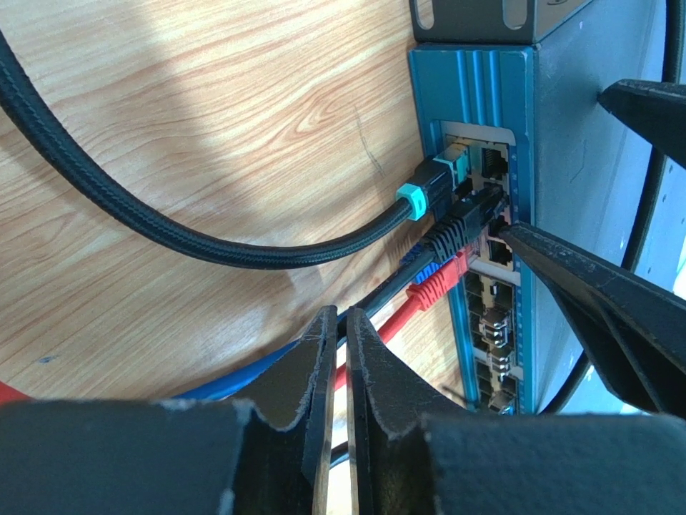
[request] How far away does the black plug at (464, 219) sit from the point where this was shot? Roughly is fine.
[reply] 160 millimeters.
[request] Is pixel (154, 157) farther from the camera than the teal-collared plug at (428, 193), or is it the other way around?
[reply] The teal-collared plug at (428, 193).
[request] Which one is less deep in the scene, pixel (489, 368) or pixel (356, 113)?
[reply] Pixel (356, 113).
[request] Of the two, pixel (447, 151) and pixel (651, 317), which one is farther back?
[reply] Pixel (447, 151).
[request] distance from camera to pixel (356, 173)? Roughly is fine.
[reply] 159 millimeters.
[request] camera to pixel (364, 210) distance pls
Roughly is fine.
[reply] 167 millimeters.
